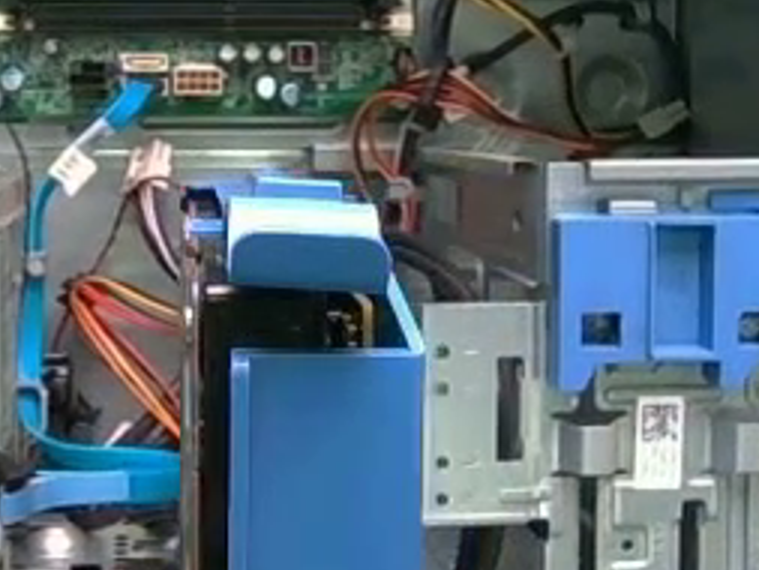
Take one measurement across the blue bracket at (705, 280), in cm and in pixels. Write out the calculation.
True size ≈ 4.1 cm
Opposite edges: (704, 212), (707, 368)
Size in the image = √((707 − 704)² + (368 − 212)²) = 156 px
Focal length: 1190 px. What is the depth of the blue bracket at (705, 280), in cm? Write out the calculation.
Depth = focal length × true size ÷ size in the image = 1190 × 4.1 ÷ 156 = 31.3 cm
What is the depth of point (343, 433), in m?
0.120
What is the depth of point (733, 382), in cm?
31.0
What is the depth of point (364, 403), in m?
0.121
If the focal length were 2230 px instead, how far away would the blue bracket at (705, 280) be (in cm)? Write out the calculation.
Depth = focal length × true size ÷ size in the image = 2230 × 4.1 ÷ 156 = 58.6 cm
